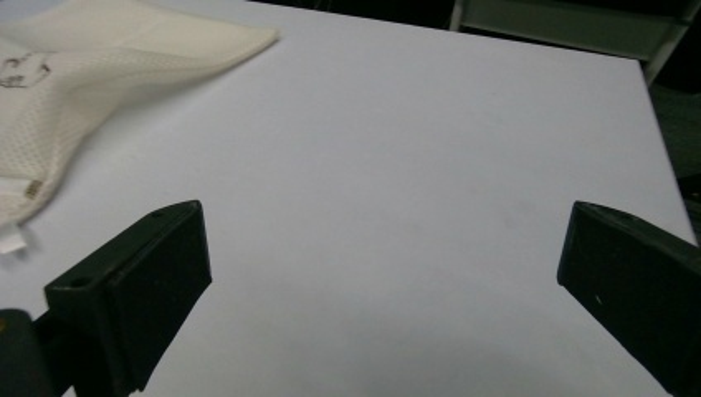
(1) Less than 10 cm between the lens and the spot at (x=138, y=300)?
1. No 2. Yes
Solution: 2
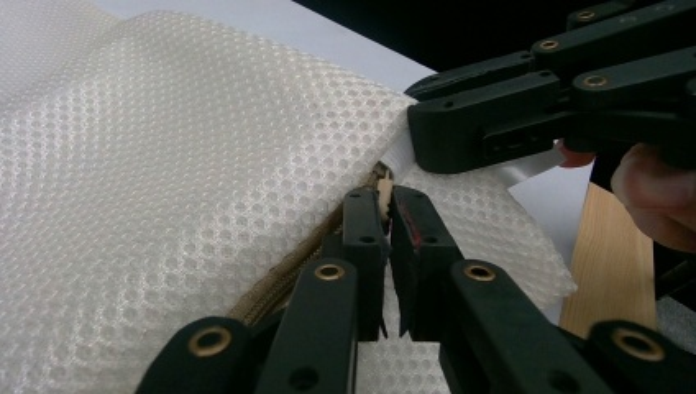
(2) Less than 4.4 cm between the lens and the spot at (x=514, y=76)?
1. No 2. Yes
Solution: 1
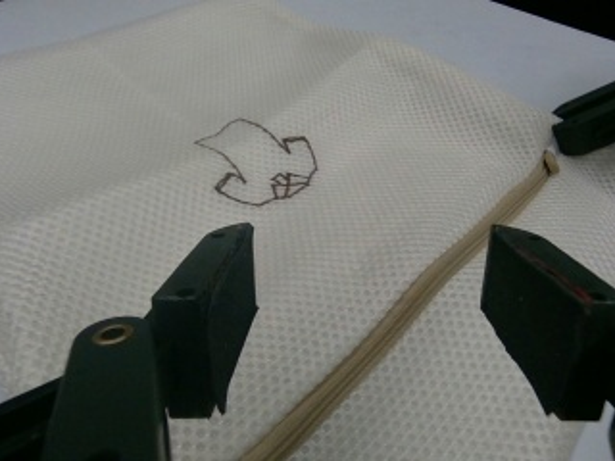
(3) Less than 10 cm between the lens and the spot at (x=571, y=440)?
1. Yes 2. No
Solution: 2
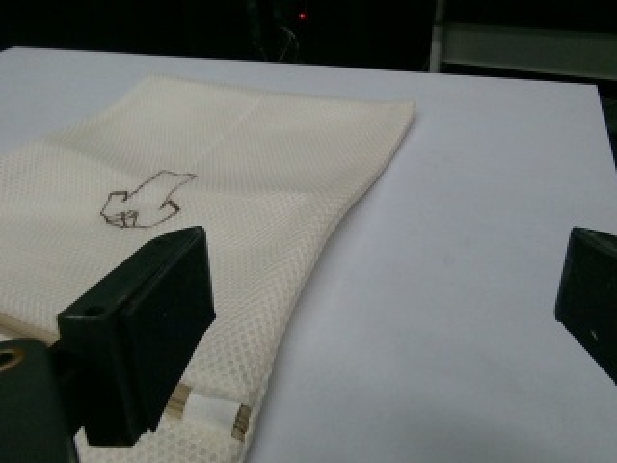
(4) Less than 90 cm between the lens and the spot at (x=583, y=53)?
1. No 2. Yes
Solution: 1
